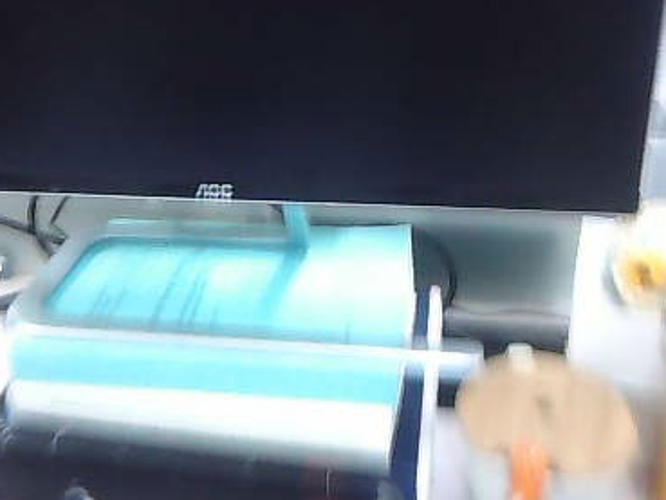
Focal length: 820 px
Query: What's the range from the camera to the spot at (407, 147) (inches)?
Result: 19.8 inches
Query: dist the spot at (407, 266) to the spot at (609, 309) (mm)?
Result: 155 millimeters
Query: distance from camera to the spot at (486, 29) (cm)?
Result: 46.2 centimeters
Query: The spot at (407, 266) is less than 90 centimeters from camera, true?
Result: yes
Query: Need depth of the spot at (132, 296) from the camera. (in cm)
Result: 58.6 centimeters
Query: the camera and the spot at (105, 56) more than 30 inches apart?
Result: no
